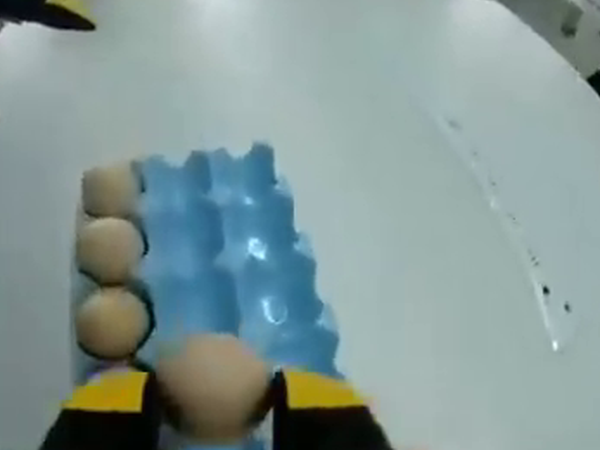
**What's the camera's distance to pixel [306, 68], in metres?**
Looks like 0.396 metres.

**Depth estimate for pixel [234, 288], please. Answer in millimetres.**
200 millimetres from the camera.

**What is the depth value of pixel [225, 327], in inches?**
The camera is 7.5 inches from pixel [225, 327].

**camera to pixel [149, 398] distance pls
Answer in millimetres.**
About 87 millimetres.

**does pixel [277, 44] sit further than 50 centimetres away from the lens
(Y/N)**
N

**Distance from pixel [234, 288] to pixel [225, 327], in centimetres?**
Estimated: 2.3 centimetres.

